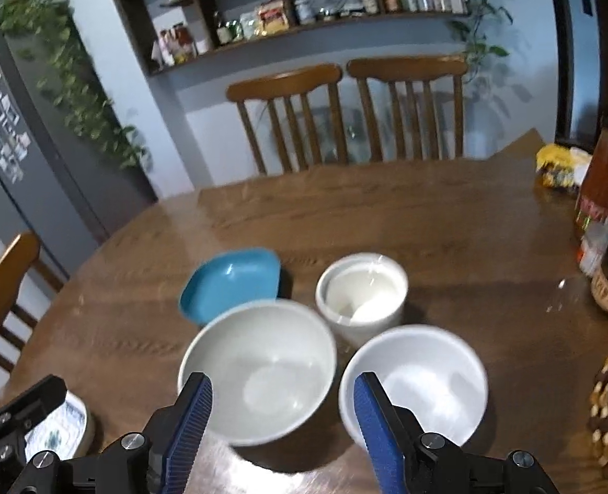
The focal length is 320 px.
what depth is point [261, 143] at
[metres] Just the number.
1.330
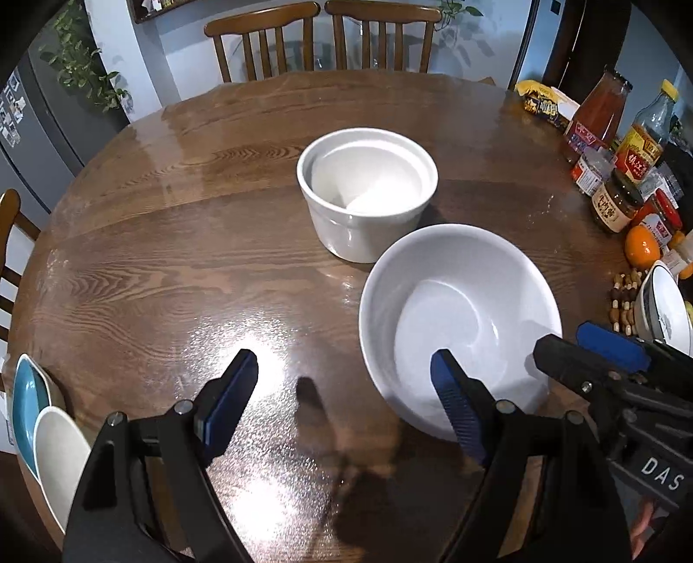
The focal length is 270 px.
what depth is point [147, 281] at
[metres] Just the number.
0.176
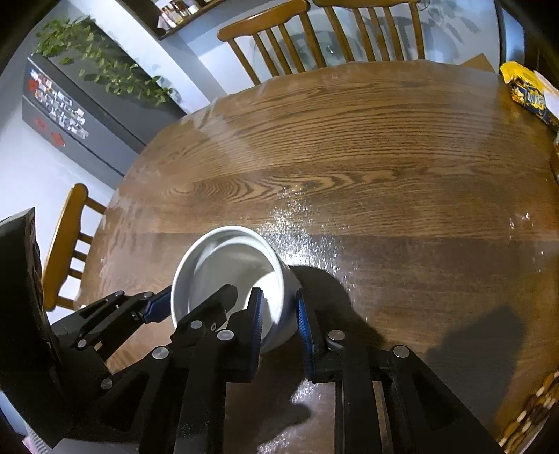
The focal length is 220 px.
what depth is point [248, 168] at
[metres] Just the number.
0.240
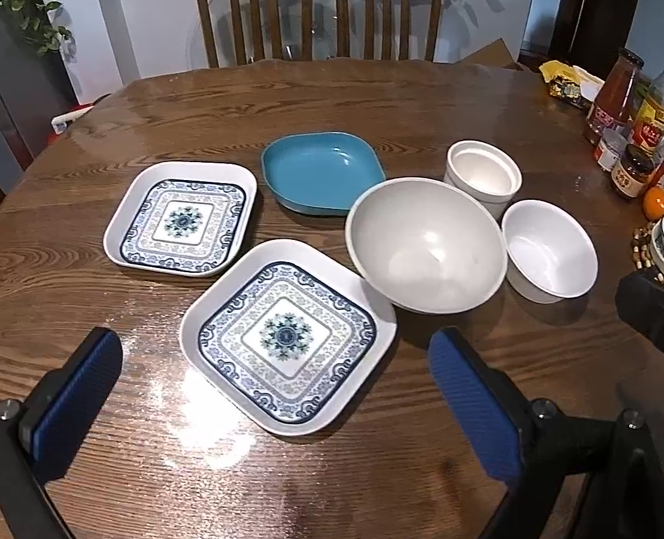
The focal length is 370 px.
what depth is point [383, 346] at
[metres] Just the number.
0.287
